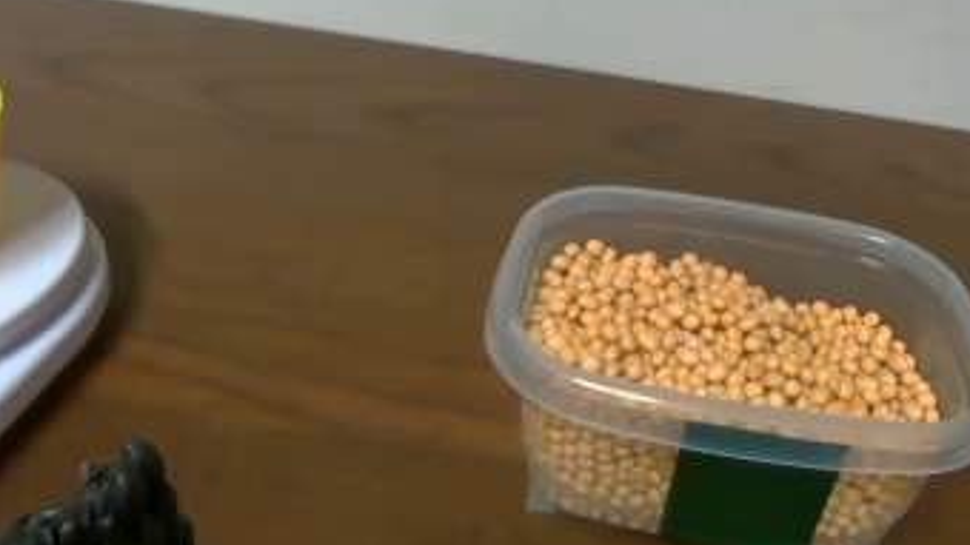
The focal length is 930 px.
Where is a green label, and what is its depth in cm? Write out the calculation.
Pixel: (751, 500)
Endpoints: (674, 471), (819, 513)
Apparent size = sqrt((819 - 674)**2 + (513 - 471)**2) = 151 px
Real size ~ 4.6 cm
Depth = focal length * real size / apparent size = 930 * 4.6 / 151 = 28.3 cm
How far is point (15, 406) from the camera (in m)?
0.29
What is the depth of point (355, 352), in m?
0.36
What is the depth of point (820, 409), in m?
0.29
